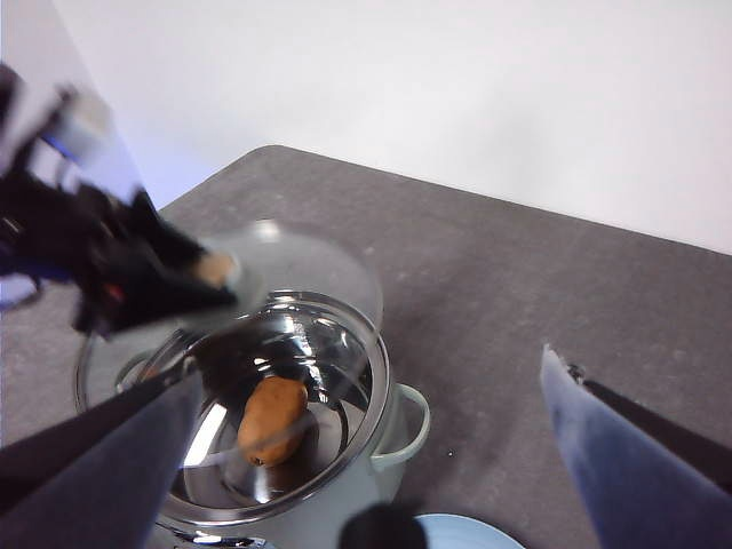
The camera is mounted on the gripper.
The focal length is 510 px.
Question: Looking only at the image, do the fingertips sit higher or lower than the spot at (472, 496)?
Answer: Higher.

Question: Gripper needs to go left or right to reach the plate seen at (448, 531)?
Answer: right

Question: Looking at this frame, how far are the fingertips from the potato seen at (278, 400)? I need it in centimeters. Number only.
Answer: 36.3

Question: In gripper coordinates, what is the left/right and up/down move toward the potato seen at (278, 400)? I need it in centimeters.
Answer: 8.8 left; 20.8 down

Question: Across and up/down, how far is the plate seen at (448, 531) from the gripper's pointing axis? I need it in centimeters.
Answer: 6.5 right; 29.9 down

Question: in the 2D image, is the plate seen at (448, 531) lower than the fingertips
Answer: Yep.

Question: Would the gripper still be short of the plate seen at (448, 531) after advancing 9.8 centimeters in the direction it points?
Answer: Yep.

